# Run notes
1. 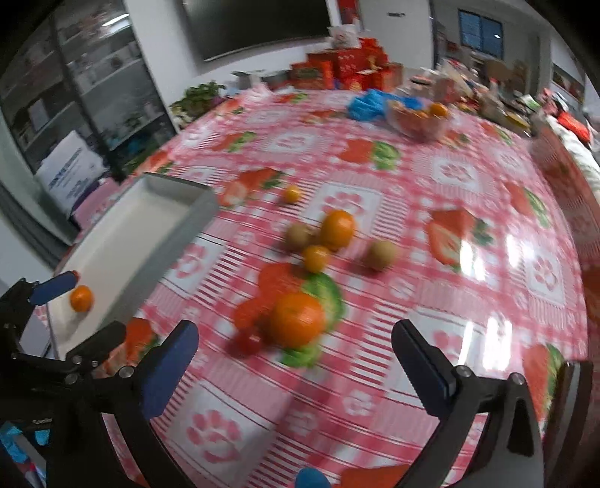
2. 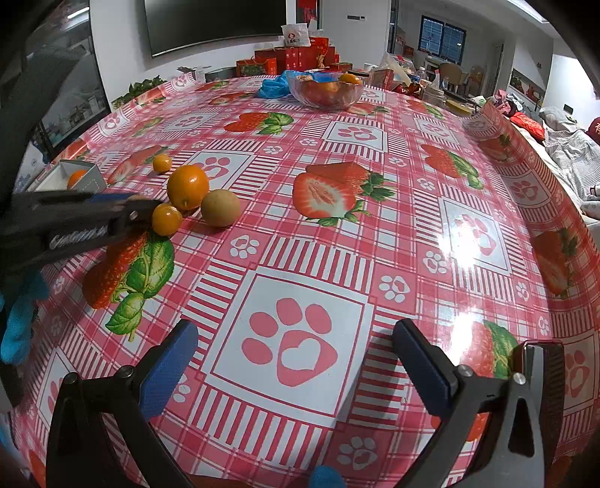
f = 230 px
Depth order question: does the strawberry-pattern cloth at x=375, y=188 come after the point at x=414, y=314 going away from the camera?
Yes
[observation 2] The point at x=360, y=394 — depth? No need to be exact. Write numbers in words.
Nine centimetres
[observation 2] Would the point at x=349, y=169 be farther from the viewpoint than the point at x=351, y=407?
Yes
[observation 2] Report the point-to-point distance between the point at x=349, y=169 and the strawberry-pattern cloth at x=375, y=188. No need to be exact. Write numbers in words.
Three centimetres
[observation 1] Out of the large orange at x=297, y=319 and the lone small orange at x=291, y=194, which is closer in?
The large orange
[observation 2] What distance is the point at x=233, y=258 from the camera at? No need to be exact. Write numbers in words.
Fourteen centimetres
